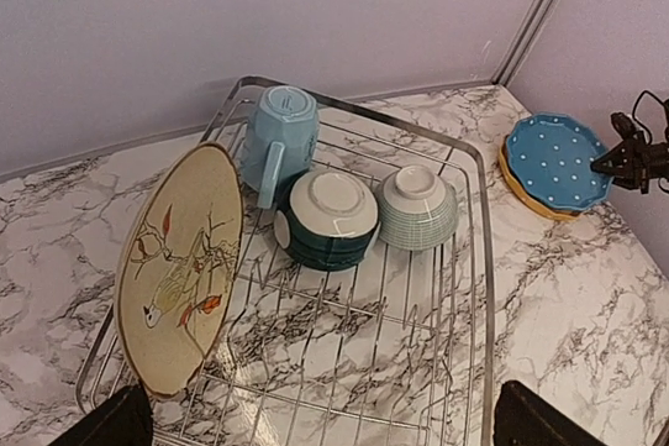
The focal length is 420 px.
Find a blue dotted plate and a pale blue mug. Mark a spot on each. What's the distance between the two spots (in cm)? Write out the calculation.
Blue dotted plate: at (552, 150), depth ~ 64.0 cm
Pale blue mug: at (280, 138), depth ~ 41.5 cm
Difference in the image plane ~ 44.3 cm
Depth difference = 64.0 - 41.5 = 22.5 cm
Straight-line distance = sqrt(difference in the image plane**2 + depth difference**2) = sqrt(44.3**2 + 22.5**2) = 49.7 cm
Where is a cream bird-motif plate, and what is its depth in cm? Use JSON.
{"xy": [179, 256], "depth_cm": 30.8}
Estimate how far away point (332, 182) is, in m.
0.427
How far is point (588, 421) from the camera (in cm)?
39.2
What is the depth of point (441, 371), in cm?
41.2
